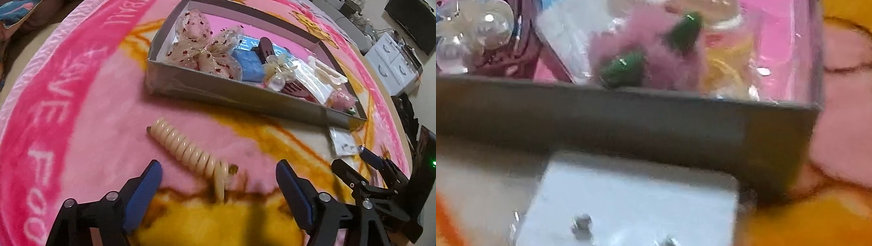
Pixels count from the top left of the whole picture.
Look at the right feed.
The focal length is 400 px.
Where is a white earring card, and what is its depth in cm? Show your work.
Location: (631, 225)
Opposite edges: (530, 203), (735, 237)
Apparent size = √((735 − 530)² + (237 − 203)²) = 208 px
Actual size ≈ 6.5 cm
Depth = focal length × actual size / apparent size = 400 × 6.5 / 208 = 12.5 cm
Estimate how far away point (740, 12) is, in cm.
15.7
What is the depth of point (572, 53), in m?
0.165
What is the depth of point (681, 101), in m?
0.111
